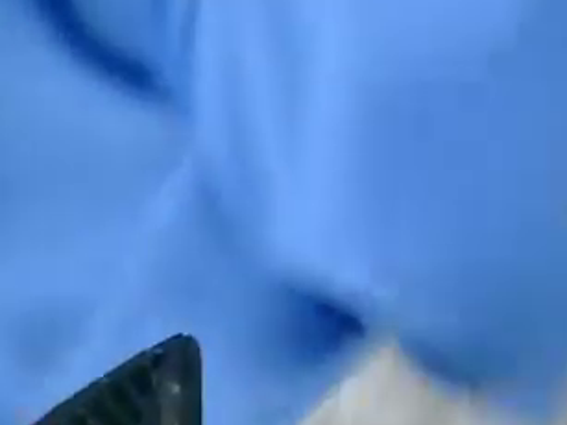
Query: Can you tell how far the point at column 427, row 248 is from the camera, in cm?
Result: As far as I can tell, the point at column 427, row 248 is 19 centimetres from the camera.
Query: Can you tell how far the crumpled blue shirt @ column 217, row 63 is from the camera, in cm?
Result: As far as I can tell, the crumpled blue shirt @ column 217, row 63 is 18 centimetres from the camera.
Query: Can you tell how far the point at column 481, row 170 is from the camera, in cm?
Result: As far as I can tell, the point at column 481, row 170 is 19 centimetres from the camera.
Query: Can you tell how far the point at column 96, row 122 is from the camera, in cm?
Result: As far as I can tell, the point at column 96, row 122 is 18 centimetres from the camera.
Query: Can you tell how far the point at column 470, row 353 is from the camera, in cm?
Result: As far as I can tell, the point at column 470, row 353 is 21 centimetres from the camera.
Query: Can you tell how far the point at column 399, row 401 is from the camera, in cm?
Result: As far as I can tell, the point at column 399, row 401 is 21 centimetres from the camera.
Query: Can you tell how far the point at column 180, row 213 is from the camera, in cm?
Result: From the lens, the point at column 180, row 213 is about 19 centimetres away.
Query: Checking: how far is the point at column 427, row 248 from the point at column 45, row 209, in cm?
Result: The point at column 427, row 248 and the point at column 45, row 209 sit about 9 centimetres from each other.
